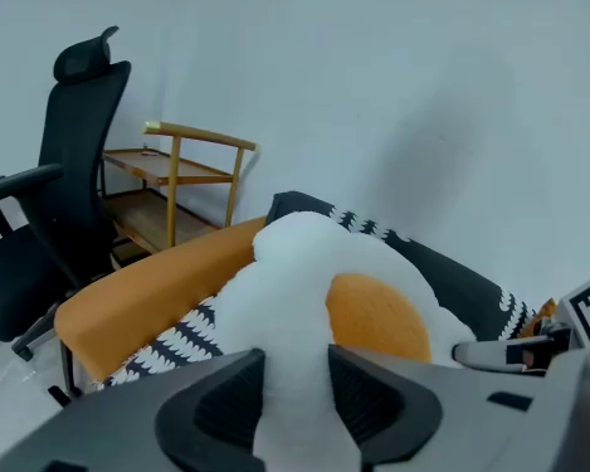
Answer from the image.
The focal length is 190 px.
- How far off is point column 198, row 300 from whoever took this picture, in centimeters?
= 41.8
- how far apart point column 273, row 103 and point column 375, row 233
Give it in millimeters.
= 530
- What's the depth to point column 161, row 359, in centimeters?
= 29.9
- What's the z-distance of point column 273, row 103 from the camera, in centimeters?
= 57.5
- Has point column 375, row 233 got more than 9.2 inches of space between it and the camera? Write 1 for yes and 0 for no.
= 1
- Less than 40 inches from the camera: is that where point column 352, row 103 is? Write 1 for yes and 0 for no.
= 1
